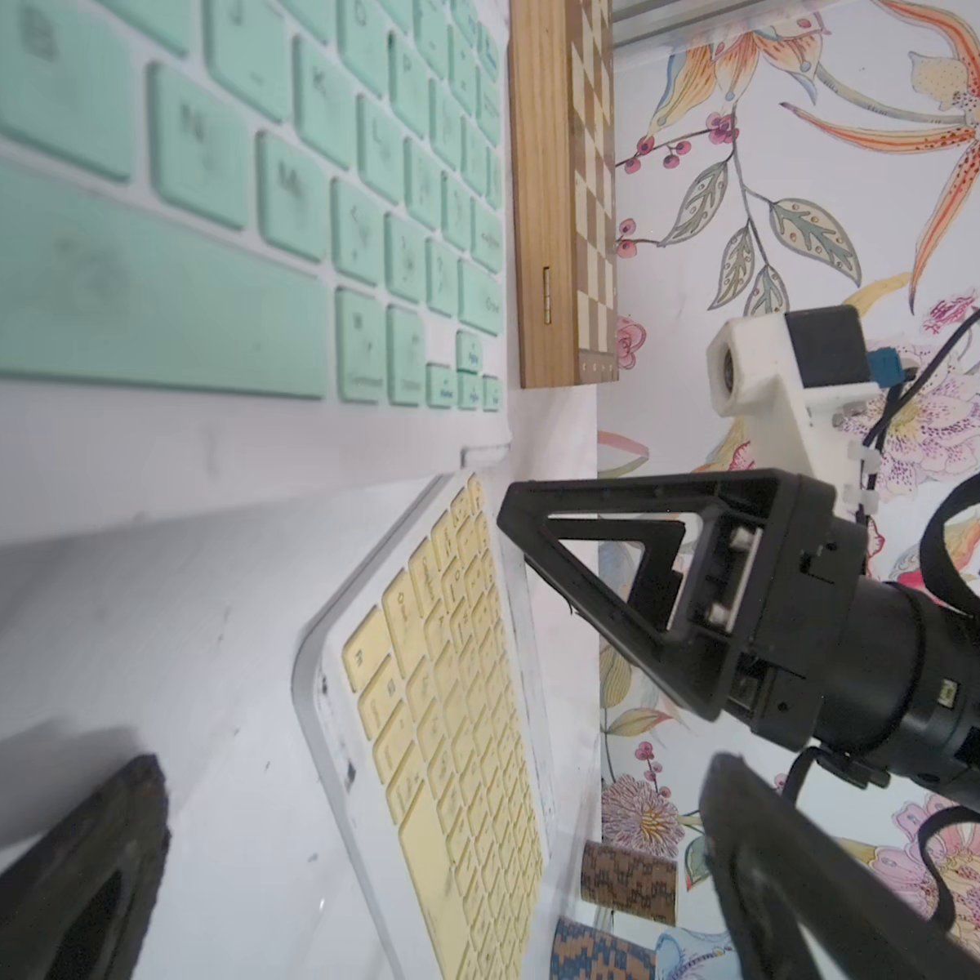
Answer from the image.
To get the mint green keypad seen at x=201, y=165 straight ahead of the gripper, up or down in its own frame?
up
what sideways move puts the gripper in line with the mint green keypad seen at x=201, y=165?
left by 29 mm
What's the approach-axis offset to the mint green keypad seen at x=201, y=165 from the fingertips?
approximately 14 mm
